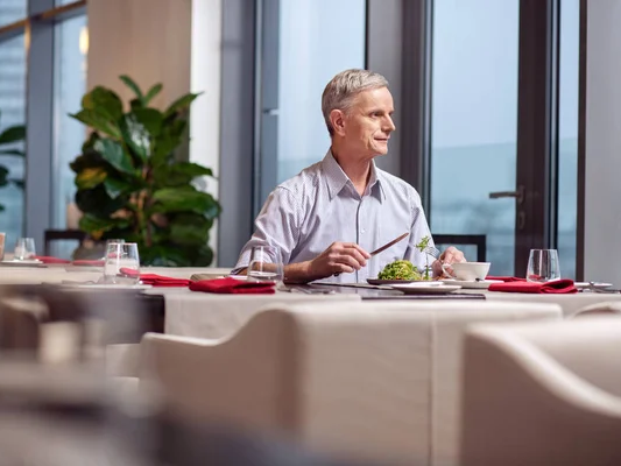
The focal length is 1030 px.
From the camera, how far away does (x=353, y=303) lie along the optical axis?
6.26 feet

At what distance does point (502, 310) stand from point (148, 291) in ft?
2.77

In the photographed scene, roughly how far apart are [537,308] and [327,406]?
459mm

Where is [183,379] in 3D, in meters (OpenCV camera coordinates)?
(-0.26, 0.30, 2.11)

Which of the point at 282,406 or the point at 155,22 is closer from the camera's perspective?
the point at 282,406

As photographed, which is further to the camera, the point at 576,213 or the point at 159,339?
the point at 576,213

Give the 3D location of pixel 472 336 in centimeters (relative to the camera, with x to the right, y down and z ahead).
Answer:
(21, 13, 134)

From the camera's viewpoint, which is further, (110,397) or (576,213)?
(576,213)

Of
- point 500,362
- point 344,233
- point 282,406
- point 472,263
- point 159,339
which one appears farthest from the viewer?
point 344,233

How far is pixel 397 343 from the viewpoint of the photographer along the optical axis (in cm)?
188

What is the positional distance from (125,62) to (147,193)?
4.41ft

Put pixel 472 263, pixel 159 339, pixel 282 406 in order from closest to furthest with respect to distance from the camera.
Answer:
pixel 282 406
pixel 159 339
pixel 472 263

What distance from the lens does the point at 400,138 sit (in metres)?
5.69

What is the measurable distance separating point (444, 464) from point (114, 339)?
852 millimetres

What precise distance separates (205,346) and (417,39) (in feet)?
12.8

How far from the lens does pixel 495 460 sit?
133cm

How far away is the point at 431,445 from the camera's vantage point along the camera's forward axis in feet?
6.26

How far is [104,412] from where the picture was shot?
0.61 m

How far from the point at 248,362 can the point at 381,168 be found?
3873mm

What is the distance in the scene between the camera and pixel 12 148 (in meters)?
10.4

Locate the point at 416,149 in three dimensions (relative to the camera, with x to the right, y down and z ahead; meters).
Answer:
(0.57, -0.45, 5.59)

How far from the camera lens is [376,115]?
363cm

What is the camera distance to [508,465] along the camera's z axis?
52.0 inches
